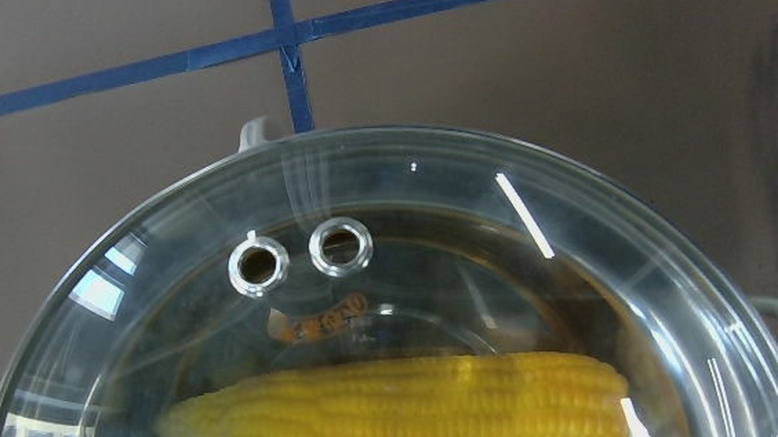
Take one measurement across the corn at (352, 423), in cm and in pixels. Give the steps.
True size: about 17.1 cm
Edges: (159, 431), (623, 413)
Size in the image = sqrt((623 - 159)^2 + (431 - 413)^2) = 464 px
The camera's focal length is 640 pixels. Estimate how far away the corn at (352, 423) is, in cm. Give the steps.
Distance = focal length * true size / size in the image = 640 * 17.1 / 464 = 23.6 cm
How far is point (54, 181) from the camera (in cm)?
32.1
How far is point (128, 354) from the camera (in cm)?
21.0
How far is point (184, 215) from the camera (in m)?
0.195
